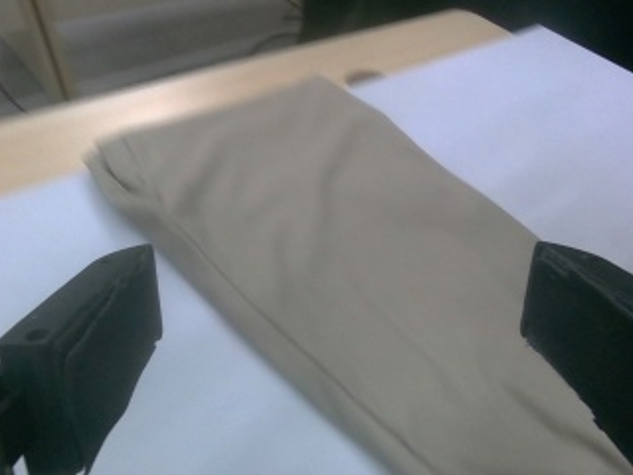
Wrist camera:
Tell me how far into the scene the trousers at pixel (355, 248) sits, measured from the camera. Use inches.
9.8
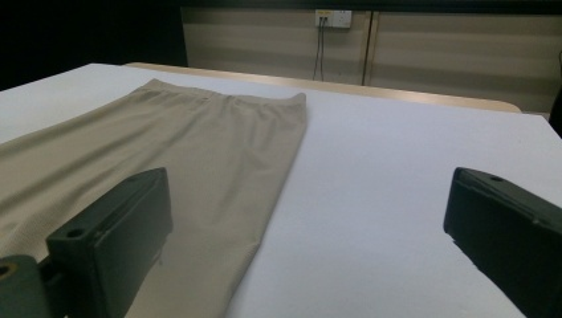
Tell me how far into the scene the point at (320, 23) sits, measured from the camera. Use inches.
56.7
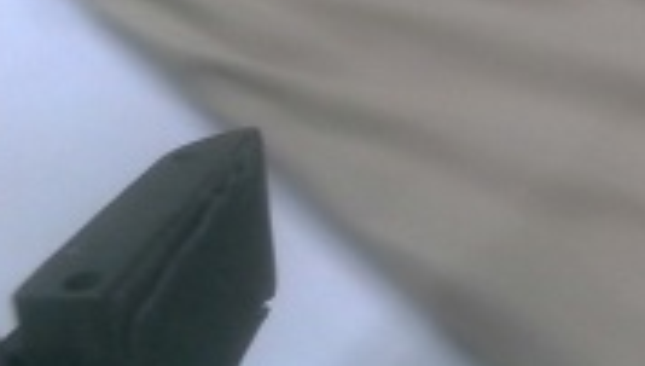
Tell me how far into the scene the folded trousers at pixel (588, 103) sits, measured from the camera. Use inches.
7.2
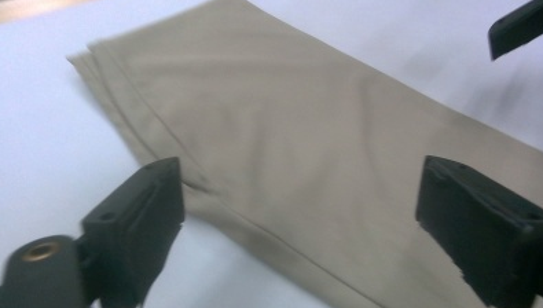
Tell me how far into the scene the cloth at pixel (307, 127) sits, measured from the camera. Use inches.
8.4
